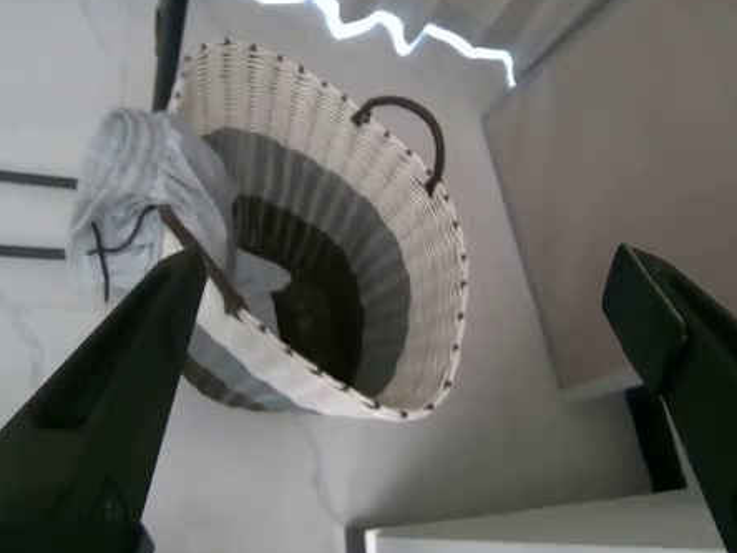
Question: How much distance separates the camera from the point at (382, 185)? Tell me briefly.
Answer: About 78.1 cm from the camera.

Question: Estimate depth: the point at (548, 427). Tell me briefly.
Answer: Close to 120.6 cm.

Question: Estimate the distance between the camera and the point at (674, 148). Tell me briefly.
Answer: Approximately 107.5 cm.

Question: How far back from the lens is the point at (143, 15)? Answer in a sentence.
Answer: It's 118.1 cm away.

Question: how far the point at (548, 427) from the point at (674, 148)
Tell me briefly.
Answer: Looks like 64.6 cm.

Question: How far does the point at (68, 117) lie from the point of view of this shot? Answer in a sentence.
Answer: That's 102.7 cm.

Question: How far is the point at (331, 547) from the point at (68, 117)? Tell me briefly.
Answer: Roughly 93.7 cm.

